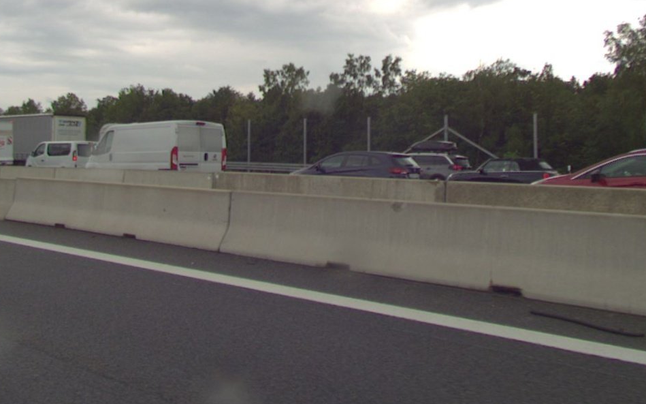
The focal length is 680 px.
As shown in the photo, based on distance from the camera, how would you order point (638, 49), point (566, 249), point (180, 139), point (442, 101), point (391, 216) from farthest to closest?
1. point (442, 101)
2. point (638, 49)
3. point (180, 139)
4. point (391, 216)
5. point (566, 249)

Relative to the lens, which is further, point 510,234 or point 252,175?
point 252,175

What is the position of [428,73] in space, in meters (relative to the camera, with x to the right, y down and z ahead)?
(12.27, -14.63, 79.14)

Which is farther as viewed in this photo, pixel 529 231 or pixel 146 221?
pixel 146 221

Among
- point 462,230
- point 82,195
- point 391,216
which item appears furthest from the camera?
point 82,195

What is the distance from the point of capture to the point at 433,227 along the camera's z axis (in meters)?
7.23

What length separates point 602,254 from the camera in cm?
620

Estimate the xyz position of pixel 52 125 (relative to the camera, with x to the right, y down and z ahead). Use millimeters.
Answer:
(-18529, -5044, 45159)

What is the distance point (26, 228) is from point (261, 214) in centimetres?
515

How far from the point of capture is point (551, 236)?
21.2 ft

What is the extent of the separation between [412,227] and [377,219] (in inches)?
17.4

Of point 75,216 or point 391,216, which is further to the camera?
point 75,216

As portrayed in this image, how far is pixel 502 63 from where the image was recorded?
7332 centimetres

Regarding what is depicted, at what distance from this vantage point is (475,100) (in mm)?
75301

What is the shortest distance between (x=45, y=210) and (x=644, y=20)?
60224mm

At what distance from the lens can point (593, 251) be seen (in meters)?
6.27

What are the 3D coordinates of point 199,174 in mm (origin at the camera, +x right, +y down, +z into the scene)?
(-2937, -637, 15932)

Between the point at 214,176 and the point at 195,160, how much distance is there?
125 inches

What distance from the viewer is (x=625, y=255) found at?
6.10 metres

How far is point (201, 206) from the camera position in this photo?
9.50m

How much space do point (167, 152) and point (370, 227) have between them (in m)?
11.8

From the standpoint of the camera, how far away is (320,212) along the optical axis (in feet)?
26.8

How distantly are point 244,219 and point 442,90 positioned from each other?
217 ft
